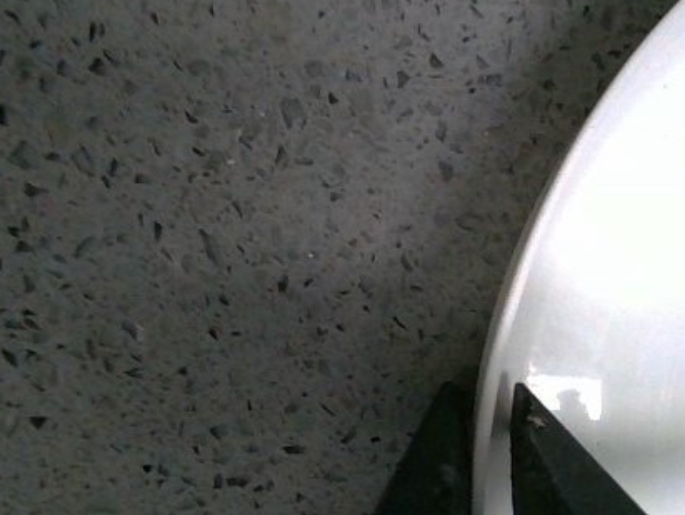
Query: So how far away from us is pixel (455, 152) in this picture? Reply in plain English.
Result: Its depth is about 9.9 centimeters.
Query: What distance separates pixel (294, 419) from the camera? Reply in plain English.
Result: Estimated at 9.7 centimeters.
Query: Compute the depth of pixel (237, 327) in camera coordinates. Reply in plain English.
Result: Maybe 9.5 centimeters.
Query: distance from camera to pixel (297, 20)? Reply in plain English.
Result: About 9.4 centimeters.
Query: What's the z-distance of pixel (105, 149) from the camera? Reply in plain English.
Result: 9.1 centimeters, roughly.
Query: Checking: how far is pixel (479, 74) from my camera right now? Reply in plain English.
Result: The depth is 10.0 centimeters.
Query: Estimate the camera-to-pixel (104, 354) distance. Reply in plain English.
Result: Its depth is about 9.2 centimeters.
